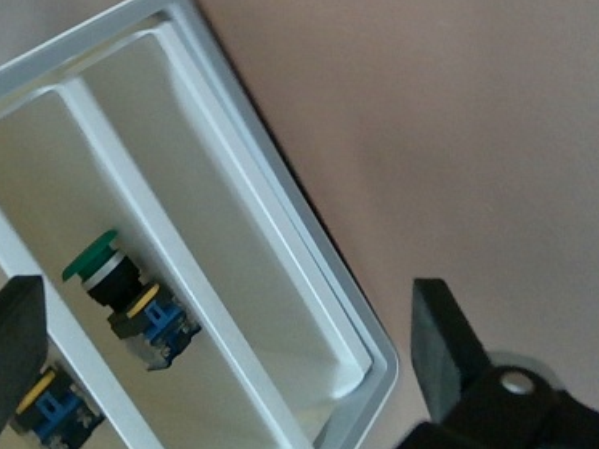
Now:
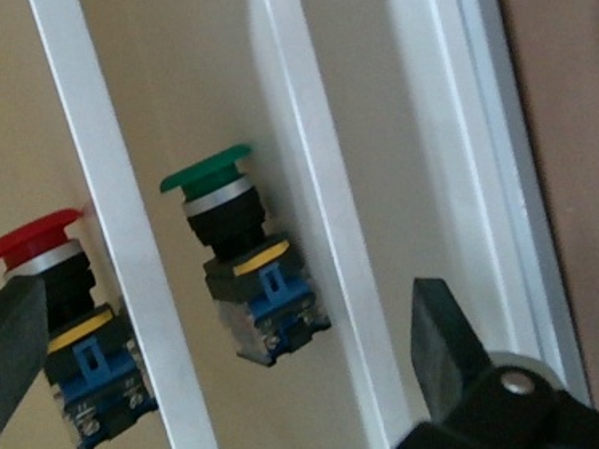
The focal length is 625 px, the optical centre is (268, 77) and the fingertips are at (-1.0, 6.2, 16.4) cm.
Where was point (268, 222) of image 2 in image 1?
[143, 275]
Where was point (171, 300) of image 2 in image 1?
[93, 348]
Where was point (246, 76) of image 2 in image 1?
[98, 187]
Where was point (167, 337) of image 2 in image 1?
[98, 372]
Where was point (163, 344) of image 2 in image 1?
[97, 377]
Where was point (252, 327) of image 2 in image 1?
[150, 347]
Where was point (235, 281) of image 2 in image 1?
[130, 322]
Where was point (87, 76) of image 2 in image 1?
out of view
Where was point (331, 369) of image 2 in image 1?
[211, 358]
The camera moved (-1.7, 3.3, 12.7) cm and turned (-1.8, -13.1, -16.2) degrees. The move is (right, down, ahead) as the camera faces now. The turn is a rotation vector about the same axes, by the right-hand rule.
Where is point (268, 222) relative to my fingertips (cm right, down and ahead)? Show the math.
Match in image 1: (143, 275)
Lens distortion: small, but the parallax is too slight for a reliable depth
Estimated depth ≈ 24.5 cm
Right of the camera = (x − centre x) × depth / focal length = (268 − 268) × 24.5 / 625 = 0.0 cm
Down from the camera = (y − centre y) × depth / focal length = (222 − 77) × 24.5 / 625 = 5.7 cm
From the fingertips = (right, down, depth) − fingertips = (0.0, 5.7, 24.5) − (-1.0, 6.2, 16.4) = (1.0, -0.5, 8.1) cm
Would the fingertips close on that exact spot? no
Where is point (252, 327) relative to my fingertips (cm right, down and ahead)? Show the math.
Match in image 1: (150, 347)
Lens distortion: small
Without the rotation = (150, 347) rotated by (1.8, 13.1, 16.2) degrees = (228, 295)
Parallax in y = 295 − 327 = -32 px
Pixels from centre = 295 − 77 = 218 px
Depth = (focal length × move down − pixels from centre × move ahead) / parallax = (625 × 3.3 − 218 × 12.7) / (-32) = (2062.5 − 2768.6) / (-32) = -706.1 / (-32) = 22.1 cm
Right of the camera = (x − centre x) × depth / focal length = (252 − 268) × 22.1 / 625 = -0.6 cm
Down from the camera = (y − centre y) × depth / focal length = (327 − 77) × 22.1 / 625 = 8.8 cm
From the fingertips = (right, down, depth) − fingertips = (-0.6, 8.8, 22.1) − (-1.0, 6.2, 16.4) = (0.4, 2.6, 5.7) cm
Would the fingertips close on that exact spot? no
